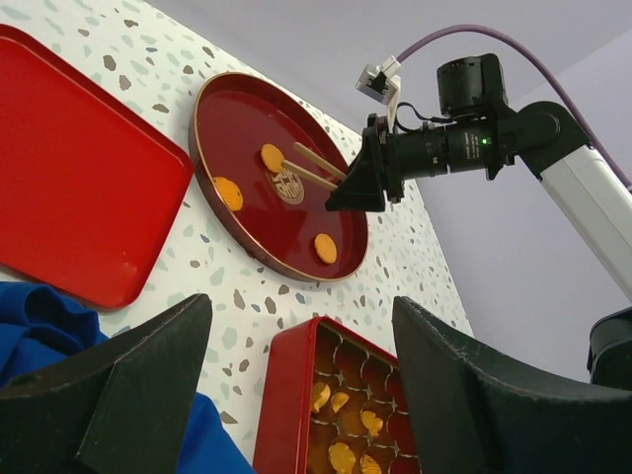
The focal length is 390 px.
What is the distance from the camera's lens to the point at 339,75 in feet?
2.270

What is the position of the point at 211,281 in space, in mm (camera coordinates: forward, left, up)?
(358, 103, -39)

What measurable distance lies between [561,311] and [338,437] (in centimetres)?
62.3

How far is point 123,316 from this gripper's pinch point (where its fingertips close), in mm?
197

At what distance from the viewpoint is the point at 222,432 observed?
0.233 metres

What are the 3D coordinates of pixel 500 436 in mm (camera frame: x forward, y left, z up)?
(63, -29, -33)

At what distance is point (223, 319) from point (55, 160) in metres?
0.186

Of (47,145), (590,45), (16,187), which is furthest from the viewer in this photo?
(590,45)

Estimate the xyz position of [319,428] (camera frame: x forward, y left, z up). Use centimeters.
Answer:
(32.7, 0.2, -16.0)

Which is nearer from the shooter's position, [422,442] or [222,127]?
[422,442]

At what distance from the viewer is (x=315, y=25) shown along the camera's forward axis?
0.588 metres

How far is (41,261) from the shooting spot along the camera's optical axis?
10.09 inches

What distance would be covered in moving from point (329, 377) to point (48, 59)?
0.371m

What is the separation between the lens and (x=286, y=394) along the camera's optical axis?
1.069ft

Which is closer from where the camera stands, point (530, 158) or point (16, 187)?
point (16, 187)

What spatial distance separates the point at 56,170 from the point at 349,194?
30.3 cm

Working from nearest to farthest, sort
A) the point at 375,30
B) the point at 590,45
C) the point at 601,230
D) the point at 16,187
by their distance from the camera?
the point at 16,187 → the point at 601,230 → the point at 375,30 → the point at 590,45

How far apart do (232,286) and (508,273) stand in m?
0.667

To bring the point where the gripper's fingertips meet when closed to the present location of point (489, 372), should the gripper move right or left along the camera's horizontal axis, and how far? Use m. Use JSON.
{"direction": "right", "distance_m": 0.041}

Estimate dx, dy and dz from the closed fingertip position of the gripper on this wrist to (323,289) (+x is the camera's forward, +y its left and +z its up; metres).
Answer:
(0.334, -0.010, -0.038)

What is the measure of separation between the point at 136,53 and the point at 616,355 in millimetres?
579

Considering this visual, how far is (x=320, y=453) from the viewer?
32.0cm

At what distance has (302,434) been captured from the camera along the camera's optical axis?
11.51 inches

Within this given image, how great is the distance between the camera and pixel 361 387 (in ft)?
1.277

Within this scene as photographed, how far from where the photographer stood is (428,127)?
1.431 ft

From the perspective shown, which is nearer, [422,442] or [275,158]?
[422,442]

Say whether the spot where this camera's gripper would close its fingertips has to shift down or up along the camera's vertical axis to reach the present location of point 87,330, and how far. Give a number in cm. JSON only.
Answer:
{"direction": "down", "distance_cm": 3.1}
